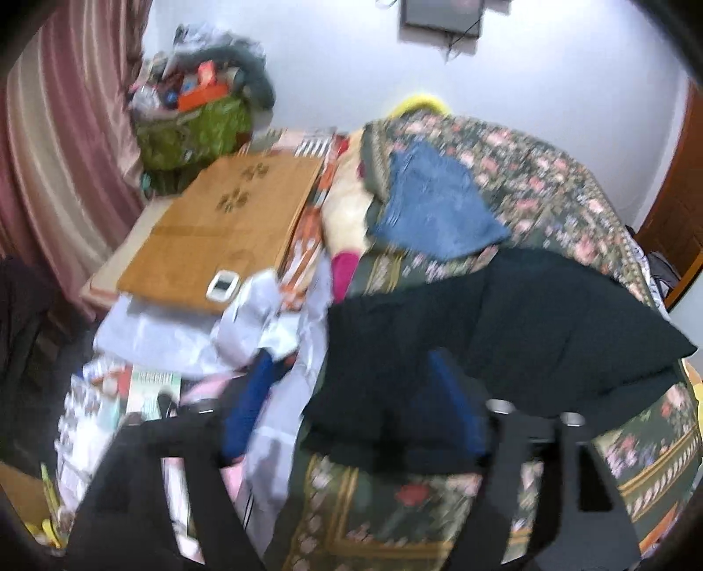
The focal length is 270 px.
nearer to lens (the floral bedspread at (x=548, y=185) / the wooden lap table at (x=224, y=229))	the wooden lap table
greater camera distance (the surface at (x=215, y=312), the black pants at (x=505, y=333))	the surface at (x=215, y=312)
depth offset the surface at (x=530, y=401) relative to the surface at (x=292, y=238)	-33.1 centimeters
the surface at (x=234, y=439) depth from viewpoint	6.4 centimeters
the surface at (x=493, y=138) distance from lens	64.8 centimeters
